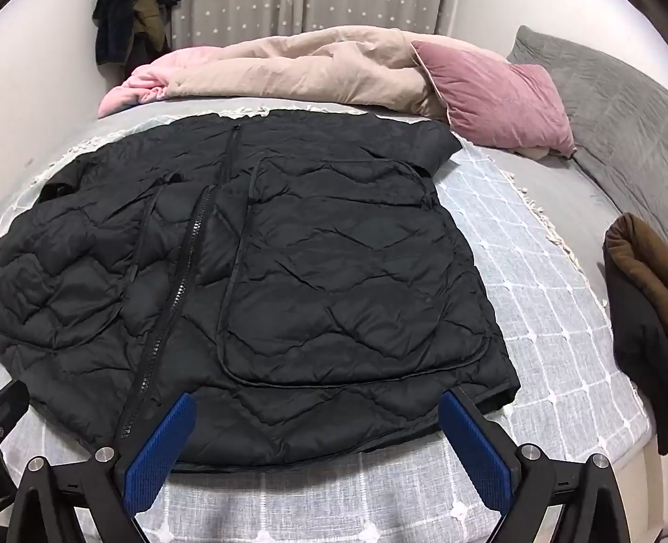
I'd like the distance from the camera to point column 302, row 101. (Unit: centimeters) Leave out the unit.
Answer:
75.7
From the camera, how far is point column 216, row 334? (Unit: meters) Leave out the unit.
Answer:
0.210
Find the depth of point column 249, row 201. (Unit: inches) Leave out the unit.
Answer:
12.9
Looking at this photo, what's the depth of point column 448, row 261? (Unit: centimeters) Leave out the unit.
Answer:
28.6
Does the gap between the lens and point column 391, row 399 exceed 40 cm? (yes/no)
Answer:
No.
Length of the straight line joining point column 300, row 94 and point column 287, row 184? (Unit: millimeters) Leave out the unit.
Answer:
585
